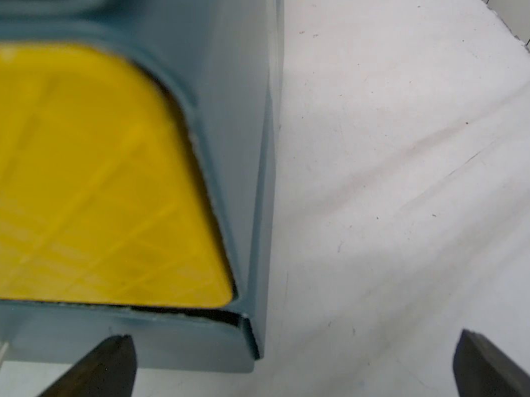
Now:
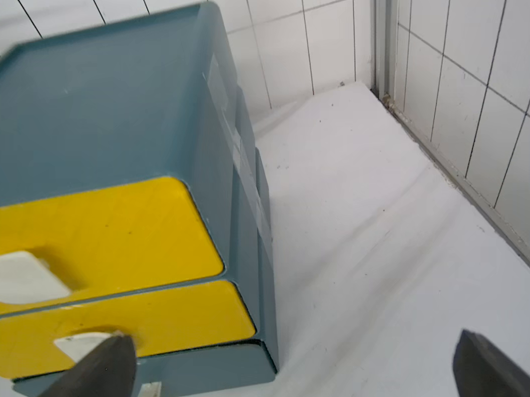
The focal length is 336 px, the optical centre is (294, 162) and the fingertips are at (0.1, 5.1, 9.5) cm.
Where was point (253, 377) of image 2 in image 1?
[215, 361]
